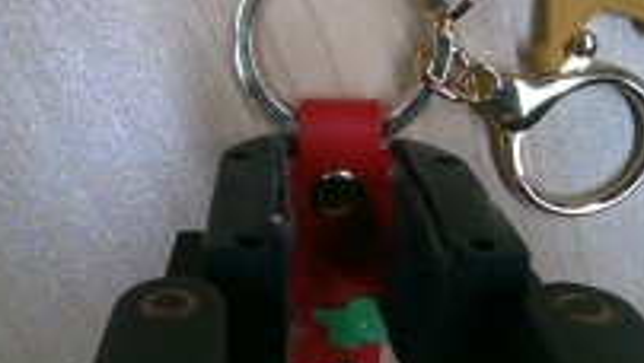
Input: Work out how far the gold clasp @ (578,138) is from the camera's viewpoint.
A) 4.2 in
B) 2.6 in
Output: A
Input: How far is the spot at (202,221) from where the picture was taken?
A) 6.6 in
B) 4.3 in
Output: B
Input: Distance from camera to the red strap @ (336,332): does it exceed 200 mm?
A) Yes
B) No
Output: B
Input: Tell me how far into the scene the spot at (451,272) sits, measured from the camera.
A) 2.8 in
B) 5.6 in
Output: A
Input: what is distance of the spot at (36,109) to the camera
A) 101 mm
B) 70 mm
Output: A
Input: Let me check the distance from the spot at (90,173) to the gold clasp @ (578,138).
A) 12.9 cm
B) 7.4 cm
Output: B
